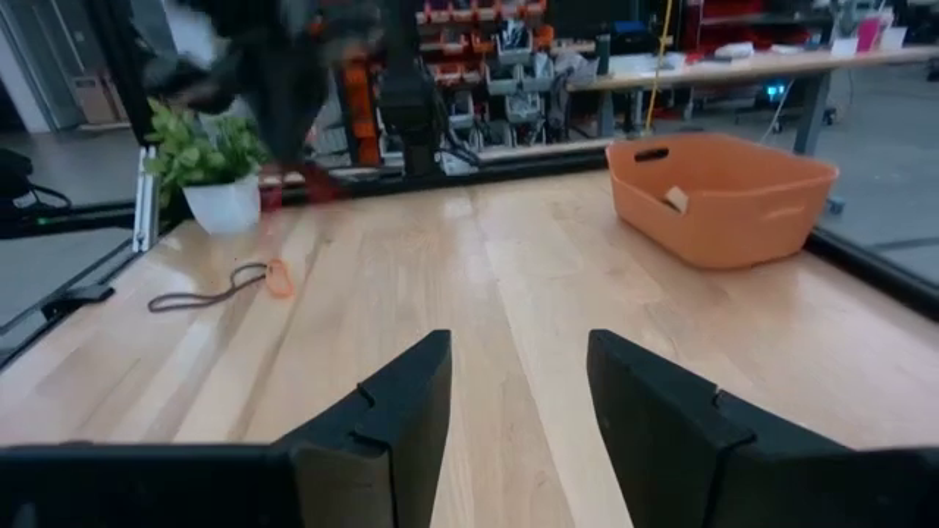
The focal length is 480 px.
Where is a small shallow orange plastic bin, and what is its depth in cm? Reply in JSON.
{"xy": [773, 207], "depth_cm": 39.8}
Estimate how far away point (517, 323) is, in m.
0.384
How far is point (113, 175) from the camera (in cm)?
353.5
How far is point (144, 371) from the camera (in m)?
0.367
